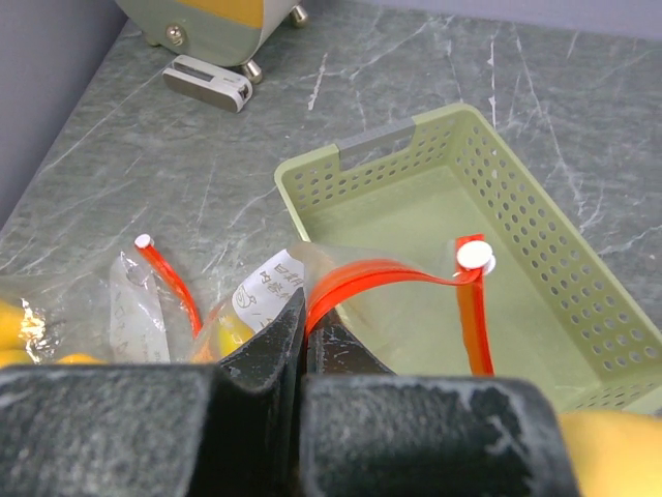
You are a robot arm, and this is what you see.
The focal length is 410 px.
Distance of the surface at (34, 223) from camera < 20 cm? Return a boolean.
=> false
In terms of distance to the camera, which is greater: the surface at (269, 121) or the surface at (544, 481)?
=> surface at (269, 121)
closest to cam between the surface at (623, 147) and the surface at (543, 198)?
=> surface at (543, 198)
Looking at this photo, what's the depth of the surface at (497, 202)? (in centimetres) Roughly is fine. Number only.
=> 40
distance camera the surface at (433, 183)
(in centimetres) Roughly is fine. Number only.
=> 45
